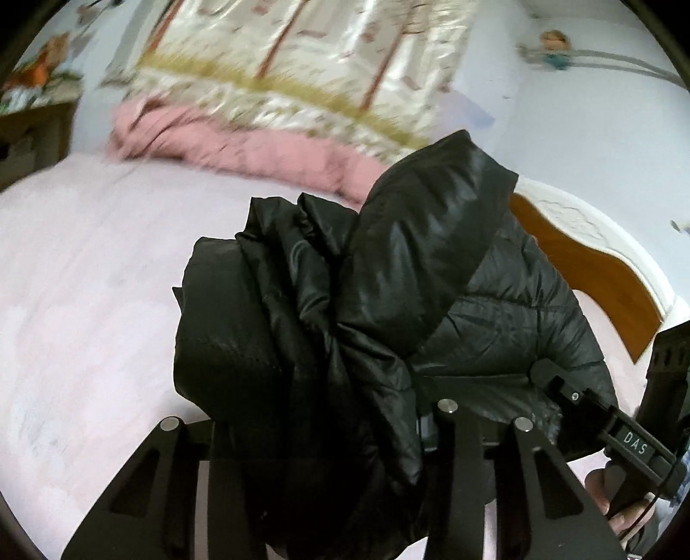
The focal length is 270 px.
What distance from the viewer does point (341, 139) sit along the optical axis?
1.09 metres

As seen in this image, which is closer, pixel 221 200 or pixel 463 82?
pixel 221 200

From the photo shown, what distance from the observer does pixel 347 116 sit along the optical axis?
3.383ft

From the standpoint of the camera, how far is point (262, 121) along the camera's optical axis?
0.93m

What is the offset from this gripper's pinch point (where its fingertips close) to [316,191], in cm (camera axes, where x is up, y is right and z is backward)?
(40.1, -10.0, -82.5)

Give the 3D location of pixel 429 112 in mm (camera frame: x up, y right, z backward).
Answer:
(931, 463, -1129)

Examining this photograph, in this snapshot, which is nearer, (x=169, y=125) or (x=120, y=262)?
(x=120, y=262)

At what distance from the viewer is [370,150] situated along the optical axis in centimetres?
117.2

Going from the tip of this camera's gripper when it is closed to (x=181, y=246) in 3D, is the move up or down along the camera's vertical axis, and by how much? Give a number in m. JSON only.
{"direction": "up", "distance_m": 0.100}

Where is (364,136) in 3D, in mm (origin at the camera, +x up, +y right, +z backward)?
(724, 103, -1122)

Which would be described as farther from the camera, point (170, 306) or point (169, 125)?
point (169, 125)

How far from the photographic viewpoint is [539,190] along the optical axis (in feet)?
3.40

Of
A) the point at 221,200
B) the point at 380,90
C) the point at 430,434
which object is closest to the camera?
the point at 430,434

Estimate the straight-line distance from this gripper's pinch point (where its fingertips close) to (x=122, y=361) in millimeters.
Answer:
211

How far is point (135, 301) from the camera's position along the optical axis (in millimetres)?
237

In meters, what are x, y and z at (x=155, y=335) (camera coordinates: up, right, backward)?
(-0.049, -0.190, -0.218)

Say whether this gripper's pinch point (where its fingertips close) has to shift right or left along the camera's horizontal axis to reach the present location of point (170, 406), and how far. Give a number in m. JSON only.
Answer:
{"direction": "left", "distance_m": 0.143}

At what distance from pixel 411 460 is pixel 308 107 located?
1.21m

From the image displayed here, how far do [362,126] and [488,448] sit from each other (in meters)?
1.32

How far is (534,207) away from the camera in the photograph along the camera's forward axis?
1.06m

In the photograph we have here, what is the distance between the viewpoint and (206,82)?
2.546ft

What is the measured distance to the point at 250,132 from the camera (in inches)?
32.87

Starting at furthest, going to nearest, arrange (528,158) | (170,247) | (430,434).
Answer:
(528,158), (170,247), (430,434)

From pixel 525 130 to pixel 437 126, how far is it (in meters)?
0.60

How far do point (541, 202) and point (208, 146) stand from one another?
1.51 meters

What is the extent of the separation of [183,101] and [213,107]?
0.15 metres

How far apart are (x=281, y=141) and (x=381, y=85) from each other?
612 mm
